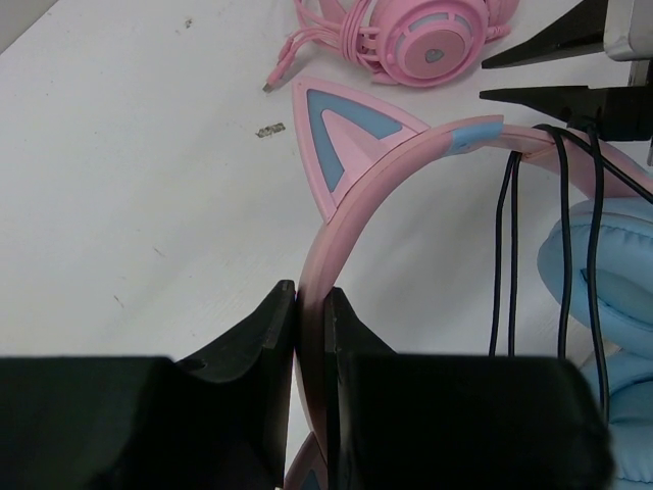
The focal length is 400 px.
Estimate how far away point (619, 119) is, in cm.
17.0
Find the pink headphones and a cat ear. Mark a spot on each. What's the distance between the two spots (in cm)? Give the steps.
Pink headphones: pixel (418, 43), depth ≈ 34.9 cm
Cat ear: pixel (348, 128), depth ≈ 14.0 cm
Difference in the image plane ≈ 15.6 cm
Depth difference = 34.9 − 14.0 = 20.9 cm
Total distance = √(difference in the image plane² + depth difference²) = √(15.6² + 20.9²) = 26.1 cm
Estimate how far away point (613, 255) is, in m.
0.160
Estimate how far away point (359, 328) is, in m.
0.100
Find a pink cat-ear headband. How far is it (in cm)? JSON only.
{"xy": [361, 145], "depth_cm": 14.0}
